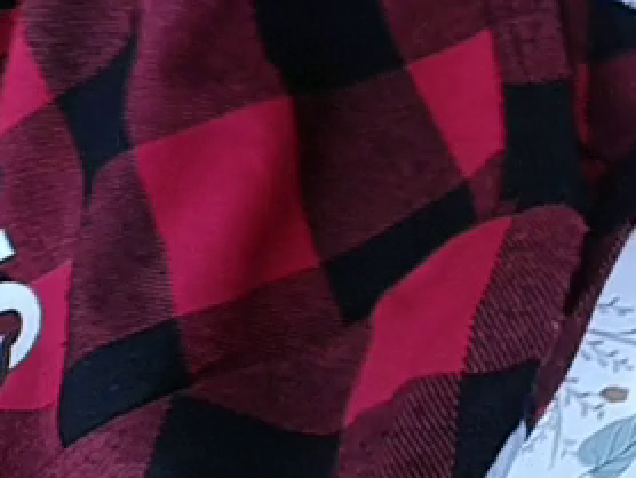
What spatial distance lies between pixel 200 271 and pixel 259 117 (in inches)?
1.54

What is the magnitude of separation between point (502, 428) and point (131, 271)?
0.296 ft

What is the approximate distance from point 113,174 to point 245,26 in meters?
0.048

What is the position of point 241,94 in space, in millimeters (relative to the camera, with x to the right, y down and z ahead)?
(-18, -34, 183)

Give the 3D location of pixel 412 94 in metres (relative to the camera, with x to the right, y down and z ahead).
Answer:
(0.024, -0.037, 0.198)

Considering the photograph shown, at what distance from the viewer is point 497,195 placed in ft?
0.637

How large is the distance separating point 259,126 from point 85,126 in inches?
1.93

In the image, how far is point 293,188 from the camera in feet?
0.602

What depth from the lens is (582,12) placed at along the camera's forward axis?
21.4cm

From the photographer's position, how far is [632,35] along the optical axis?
0.210 metres

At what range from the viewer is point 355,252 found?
18.5 centimetres

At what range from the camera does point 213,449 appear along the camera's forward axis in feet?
0.476

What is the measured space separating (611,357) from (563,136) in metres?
0.075

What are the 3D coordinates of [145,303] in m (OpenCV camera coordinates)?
(-0.038, 0.014, 0.170)

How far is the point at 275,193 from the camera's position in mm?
180

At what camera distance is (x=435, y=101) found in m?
0.199

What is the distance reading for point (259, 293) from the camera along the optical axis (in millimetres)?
175

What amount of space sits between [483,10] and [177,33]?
85mm
